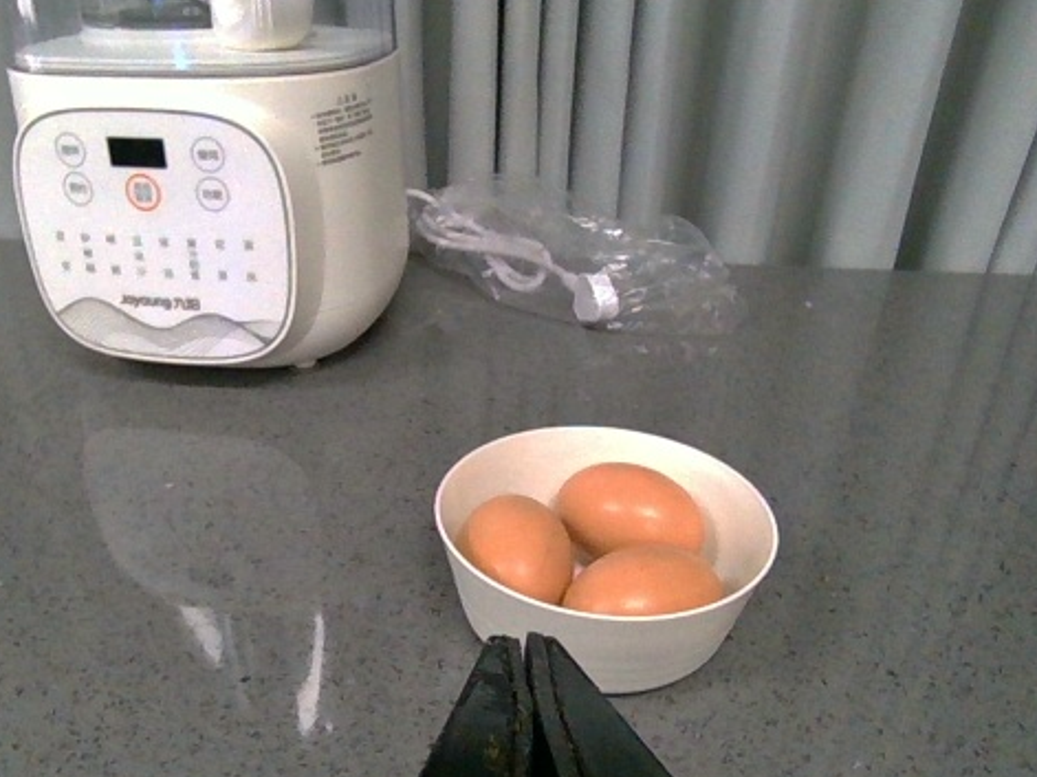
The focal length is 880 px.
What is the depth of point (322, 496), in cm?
40.5
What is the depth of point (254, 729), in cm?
28.6
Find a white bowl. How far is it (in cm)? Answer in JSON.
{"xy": [643, 652], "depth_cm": 27.4}
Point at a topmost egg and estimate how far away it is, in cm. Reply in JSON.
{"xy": [615, 502], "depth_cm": 33.0}
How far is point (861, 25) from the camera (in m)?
0.616
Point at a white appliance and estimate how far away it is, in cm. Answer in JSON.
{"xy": [210, 150], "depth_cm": 41.9}
